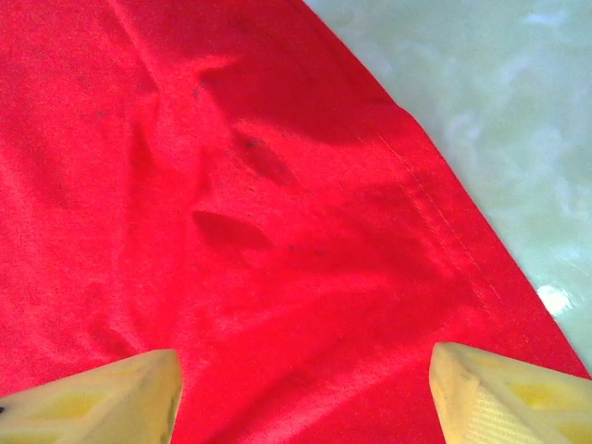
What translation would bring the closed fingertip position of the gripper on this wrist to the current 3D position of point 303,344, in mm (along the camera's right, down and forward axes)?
(1, 24, 85)

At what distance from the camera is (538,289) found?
0.150 meters

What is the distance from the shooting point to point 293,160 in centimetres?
16.7

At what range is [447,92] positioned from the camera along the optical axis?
0.496 ft

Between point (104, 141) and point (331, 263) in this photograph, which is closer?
point (331, 263)

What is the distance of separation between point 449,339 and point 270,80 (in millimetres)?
143

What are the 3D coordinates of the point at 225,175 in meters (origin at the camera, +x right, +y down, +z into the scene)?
(-0.036, -0.023, 0.179)

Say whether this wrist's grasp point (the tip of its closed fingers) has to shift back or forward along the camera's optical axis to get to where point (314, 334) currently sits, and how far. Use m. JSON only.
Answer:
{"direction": "forward", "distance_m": 0.083}

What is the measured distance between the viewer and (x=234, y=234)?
0.182 meters

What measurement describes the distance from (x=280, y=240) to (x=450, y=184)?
3.18 inches

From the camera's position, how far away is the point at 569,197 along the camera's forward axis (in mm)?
143

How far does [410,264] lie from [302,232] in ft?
0.169

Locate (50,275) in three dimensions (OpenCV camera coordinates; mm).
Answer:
(-153, 32, 219)

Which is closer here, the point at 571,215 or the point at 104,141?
the point at 571,215

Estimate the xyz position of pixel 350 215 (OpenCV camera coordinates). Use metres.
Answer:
(0.024, -0.003, 0.166)

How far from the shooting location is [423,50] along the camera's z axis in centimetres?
15.2

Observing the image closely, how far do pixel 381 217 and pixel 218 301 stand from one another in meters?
0.094

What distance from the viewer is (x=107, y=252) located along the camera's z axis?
0.206 metres

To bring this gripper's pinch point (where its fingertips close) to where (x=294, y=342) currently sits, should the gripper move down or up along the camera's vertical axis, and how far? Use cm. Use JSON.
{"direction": "down", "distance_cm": 2.3}

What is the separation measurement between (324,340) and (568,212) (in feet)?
0.390

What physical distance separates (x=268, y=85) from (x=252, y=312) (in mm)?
111

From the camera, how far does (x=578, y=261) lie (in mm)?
145

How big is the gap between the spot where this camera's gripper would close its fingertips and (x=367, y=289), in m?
0.080

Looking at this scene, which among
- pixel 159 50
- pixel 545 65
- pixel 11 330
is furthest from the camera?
pixel 11 330

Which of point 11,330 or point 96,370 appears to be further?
point 11,330

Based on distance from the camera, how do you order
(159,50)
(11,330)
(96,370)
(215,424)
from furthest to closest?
1. (11,330)
2. (215,424)
3. (159,50)
4. (96,370)

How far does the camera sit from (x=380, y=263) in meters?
0.164
